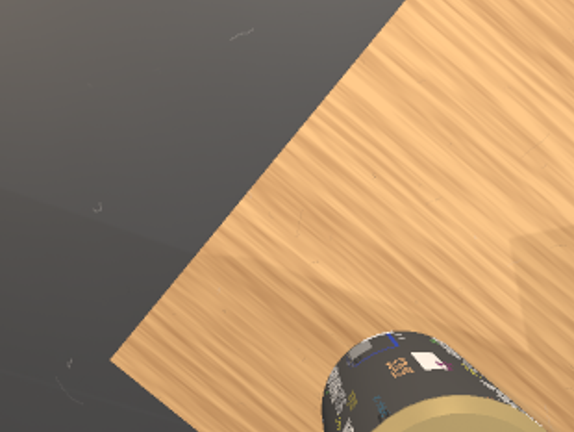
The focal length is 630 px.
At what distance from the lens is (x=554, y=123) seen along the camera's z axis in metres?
0.292

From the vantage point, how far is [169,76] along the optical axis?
29.3 cm

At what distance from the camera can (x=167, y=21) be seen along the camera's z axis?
29.3 centimetres

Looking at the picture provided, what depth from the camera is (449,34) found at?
29.2 cm

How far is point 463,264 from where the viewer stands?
29.3cm

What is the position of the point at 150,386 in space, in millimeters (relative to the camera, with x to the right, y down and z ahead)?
(-65, 81, 294)

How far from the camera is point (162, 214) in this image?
0.294 metres

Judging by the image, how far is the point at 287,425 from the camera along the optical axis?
294 millimetres

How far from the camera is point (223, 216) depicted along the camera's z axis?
0.294 metres

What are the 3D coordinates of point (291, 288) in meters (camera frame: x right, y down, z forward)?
(0.002, 0.034, 0.293)

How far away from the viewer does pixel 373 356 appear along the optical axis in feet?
0.839
